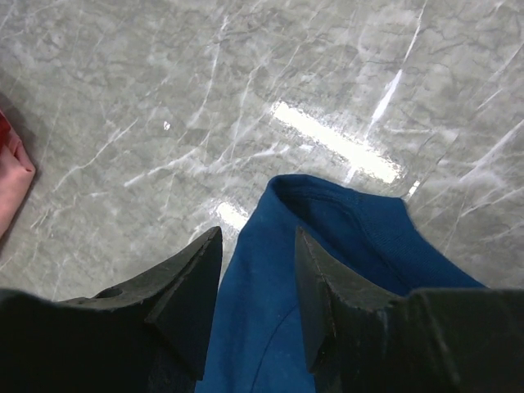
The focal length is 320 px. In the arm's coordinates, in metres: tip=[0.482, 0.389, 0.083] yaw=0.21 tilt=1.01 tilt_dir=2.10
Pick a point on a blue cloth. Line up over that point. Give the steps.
Blue cloth: pixel (255, 355)
Where the gripper would land: (304, 228)
Gap right in the image ≈ -0.030 m
Gap up in the image ≈ -0.082 m
Image right, in the arm's axes = (cos(yaw), sin(yaw)) = (cos(0.21), sin(0.21)) = (0.978, 0.208)
Image up, in the arm's axes = (-sin(yaw), cos(yaw)) = (-0.208, 0.978)
Move = gap right * image right + gap up * image up = -0.030 * (0.978, 0.208) + (-0.082) * (-0.208, 0.978) = (-0.012, -0.086) m
Goal = tip + move = (0.482, 0.389) + (-0.012, -0.086) = (0.470, 0.303) m
Distance to move = sqrt((-0.012)^2 + (-0.086)^2) = 0.087 m
Lined up to begin with (within 0.02 m)? 0.087 >= 0.02, so no
